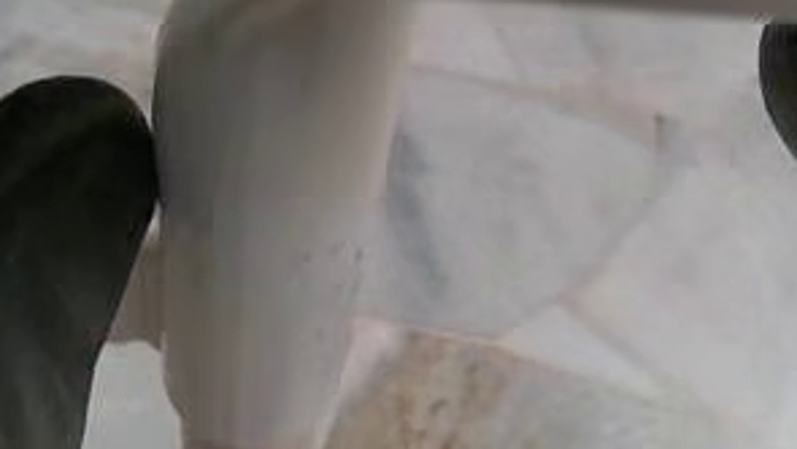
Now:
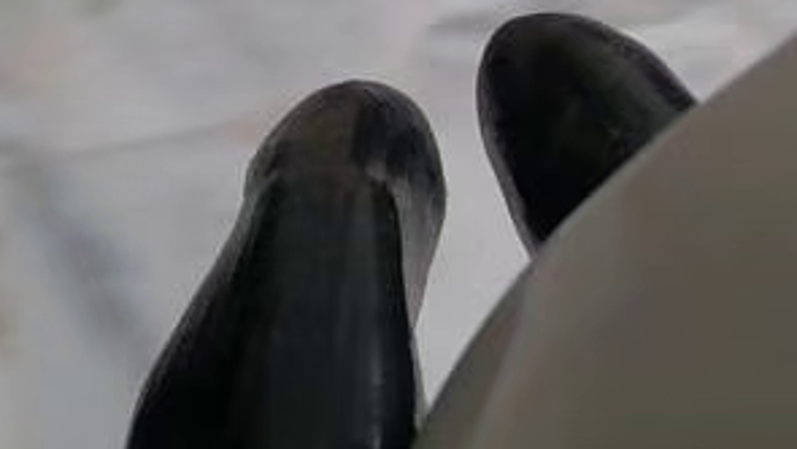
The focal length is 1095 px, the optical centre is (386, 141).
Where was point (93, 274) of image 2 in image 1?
[390, 165]
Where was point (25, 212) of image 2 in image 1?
hidden
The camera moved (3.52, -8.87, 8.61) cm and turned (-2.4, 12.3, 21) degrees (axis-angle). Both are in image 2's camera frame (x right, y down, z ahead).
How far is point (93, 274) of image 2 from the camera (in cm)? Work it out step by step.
In image 1: (390, 165)
Lens distortion: small
Corrected for the turn = (390, 165) rotated by (2.4, -12.3, -21) degrees = (157, 160)
Shift in y = 160 - 274 = -114 px
Pixels from centre = 160 - 141 = 19 px
Depth = (focal length * move down - pixels from centre * move ahead) / shift = (1095 * (-8.87) - 19 * 8.61) / (-114) = (-9712.65 - 163.59) / (-114) = -9876.24 / (-114) = 86.6 cm
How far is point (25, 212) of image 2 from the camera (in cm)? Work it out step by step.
In image 1: hidden, so can't triangulate
Depth by eye ≈ 90.4 cm
